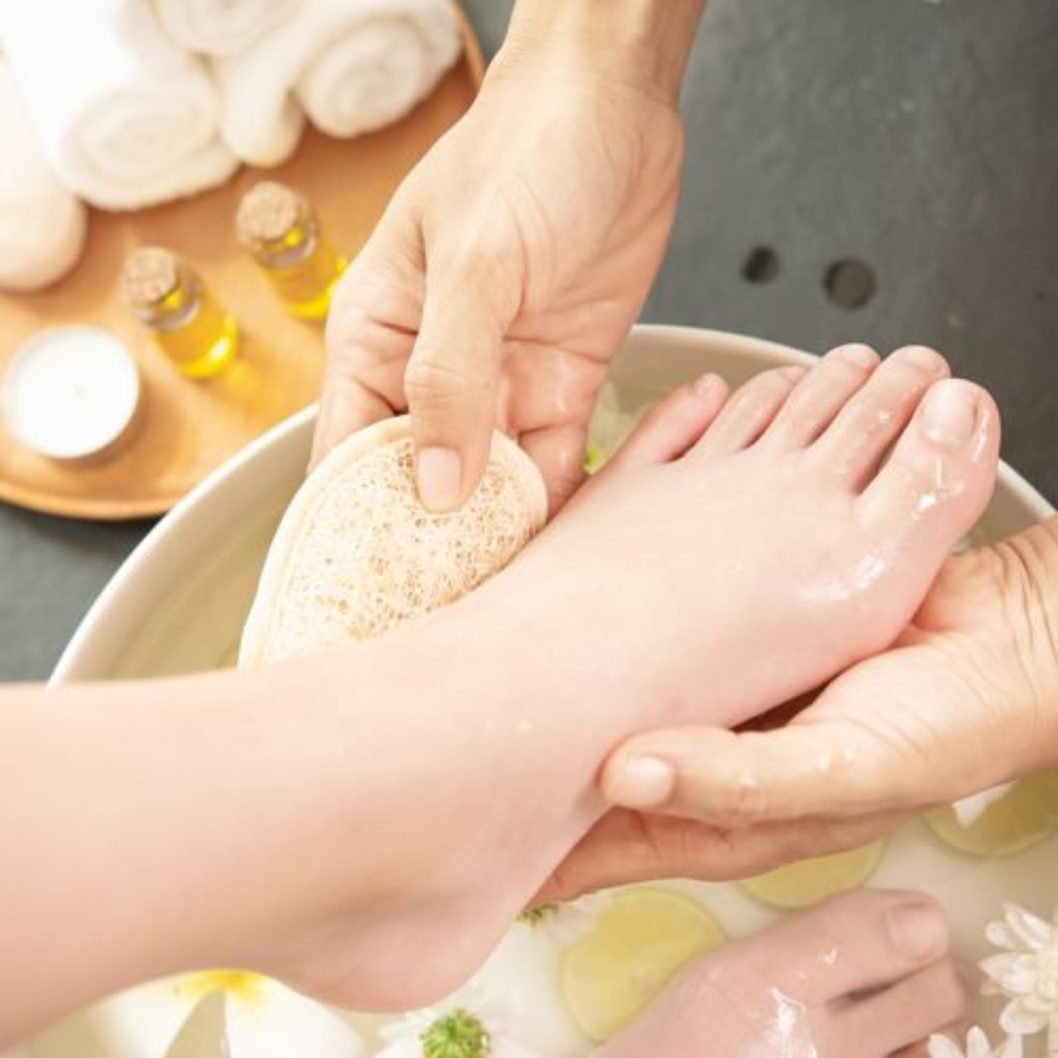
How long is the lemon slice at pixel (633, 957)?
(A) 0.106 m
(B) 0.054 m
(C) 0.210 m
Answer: B
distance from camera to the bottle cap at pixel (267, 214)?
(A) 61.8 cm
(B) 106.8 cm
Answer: A
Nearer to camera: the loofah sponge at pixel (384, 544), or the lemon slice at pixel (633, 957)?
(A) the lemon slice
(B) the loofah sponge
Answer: B
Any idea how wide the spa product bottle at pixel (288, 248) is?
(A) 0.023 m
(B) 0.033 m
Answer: A
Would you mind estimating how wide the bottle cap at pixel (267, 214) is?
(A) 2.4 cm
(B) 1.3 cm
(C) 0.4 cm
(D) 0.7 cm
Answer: A
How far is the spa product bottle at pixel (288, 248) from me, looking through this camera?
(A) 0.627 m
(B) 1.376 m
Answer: A
